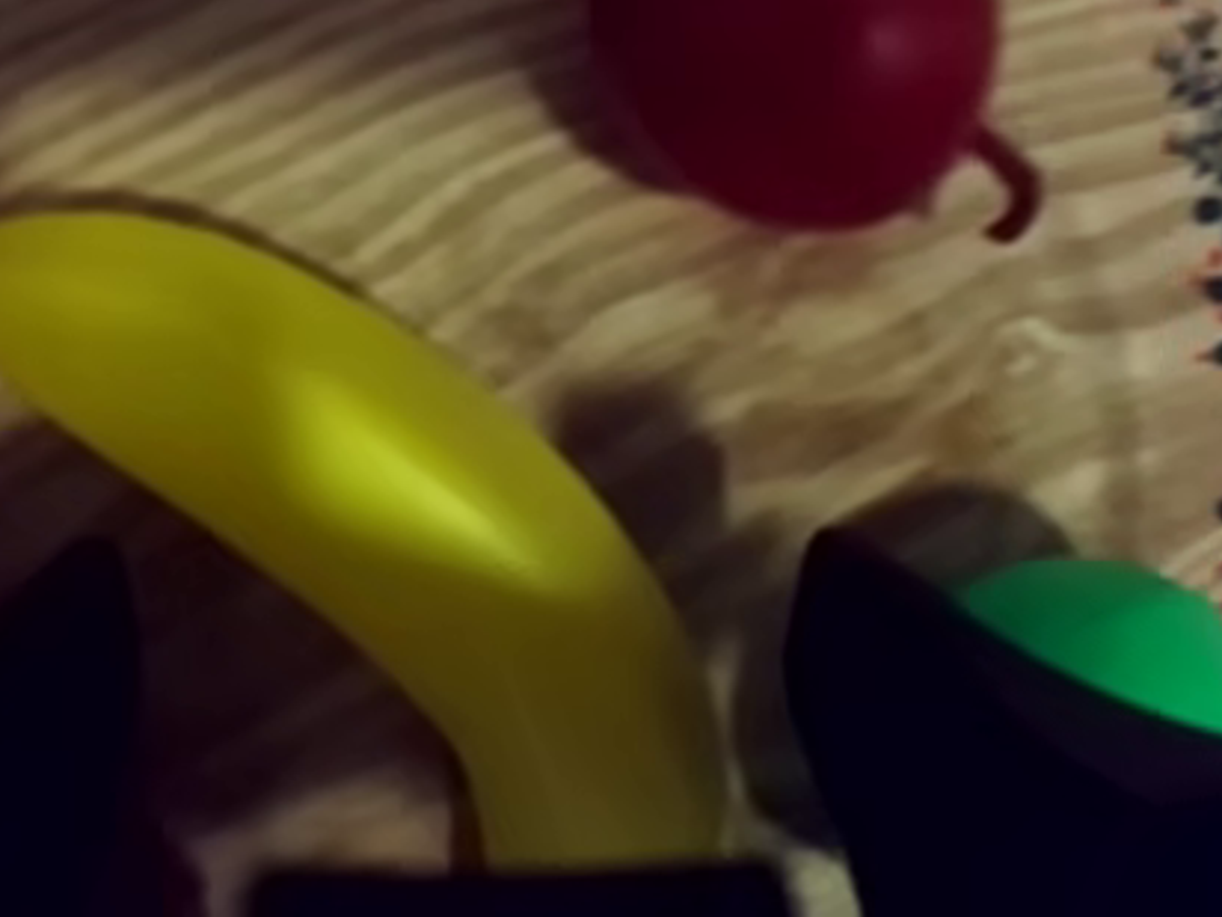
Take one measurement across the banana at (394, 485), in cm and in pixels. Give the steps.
True size ≈ 3.1 cm
Endpoints: (293, 592), (486, 390)
Size in pixels = sqrt((486 - 293)^2 + (592 - 390)^2) = 279 px
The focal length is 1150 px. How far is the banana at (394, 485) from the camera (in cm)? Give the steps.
Distance = focal length * true size / size in pixels = 1150 * 3.1 / 279 = 12.8 cm
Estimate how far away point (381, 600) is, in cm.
12.2
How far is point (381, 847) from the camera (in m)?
0.168
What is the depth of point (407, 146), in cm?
14.9
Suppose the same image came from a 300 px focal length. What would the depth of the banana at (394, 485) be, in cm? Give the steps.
Distance = focal length * true size / size in pixels = 300 * 3.1 / 279 = 3.3 cm
